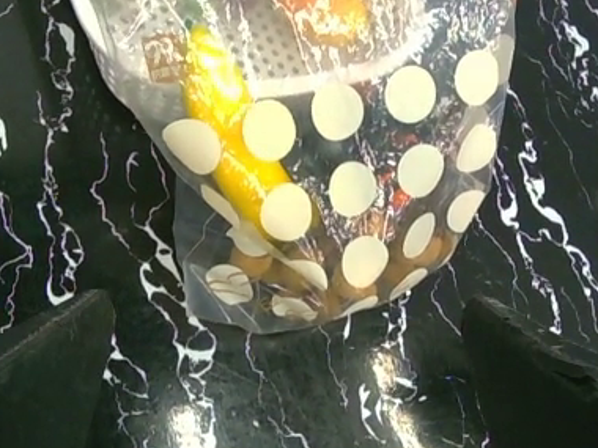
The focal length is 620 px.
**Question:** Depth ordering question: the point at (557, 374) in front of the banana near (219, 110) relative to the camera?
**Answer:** yep

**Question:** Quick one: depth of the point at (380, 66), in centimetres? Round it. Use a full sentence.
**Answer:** The point at (380, 66) appears at a camera distance of 32 cm.

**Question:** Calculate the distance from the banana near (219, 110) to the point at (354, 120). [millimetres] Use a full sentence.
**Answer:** The actual distance between the banana near (219, 110) and the point at (354, 120) is close to 72 mm.

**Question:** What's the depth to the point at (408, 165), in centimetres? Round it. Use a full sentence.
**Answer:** From where the picture was taken, the point at (408, 165) is about 33 cm away.

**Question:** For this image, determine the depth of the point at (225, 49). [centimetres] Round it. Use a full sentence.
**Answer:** In camera coordinates, the point at (225, 49) has a depth of 28 cm.

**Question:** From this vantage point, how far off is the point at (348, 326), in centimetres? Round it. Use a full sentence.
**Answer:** In this image, the depth of the point at (348, 326) is roughly 42 cm.

